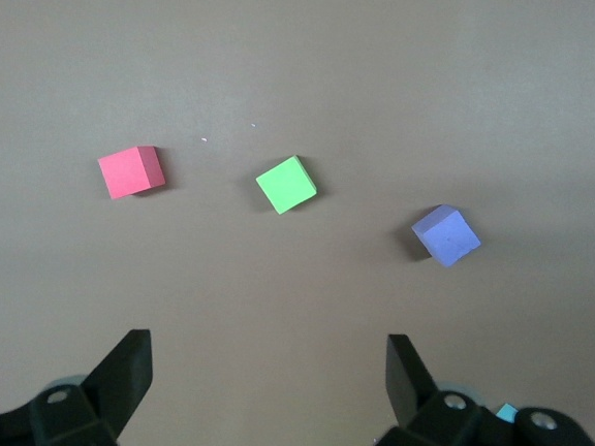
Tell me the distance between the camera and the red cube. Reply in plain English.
Looks like 558 mm.
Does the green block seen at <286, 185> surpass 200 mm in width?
no
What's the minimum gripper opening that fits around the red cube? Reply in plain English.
Looks like 78 mm.
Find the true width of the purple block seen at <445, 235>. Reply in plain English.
About 63 mm across.
